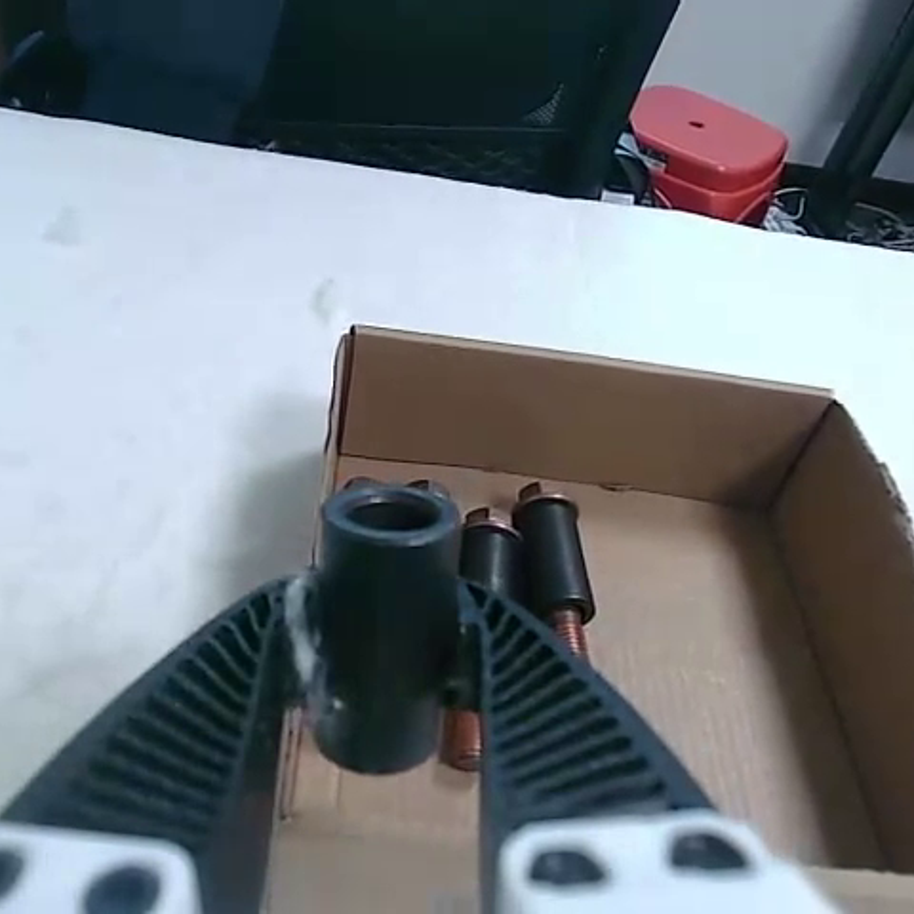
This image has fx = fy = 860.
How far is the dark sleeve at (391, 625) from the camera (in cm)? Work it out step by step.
Physical size ≈ 2.4 cm
Edges: (289, 634), (462, 620)
Size in pixels = √((462 − 289)² + (634 − 620)²) = 174 px
Depth = focal length × physical size ÷ size in pixels = 860 × 2.4 ÷ 174 = 11.9 cm
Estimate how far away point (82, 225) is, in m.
0.370
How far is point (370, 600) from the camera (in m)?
0.114
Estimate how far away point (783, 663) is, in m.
0.259
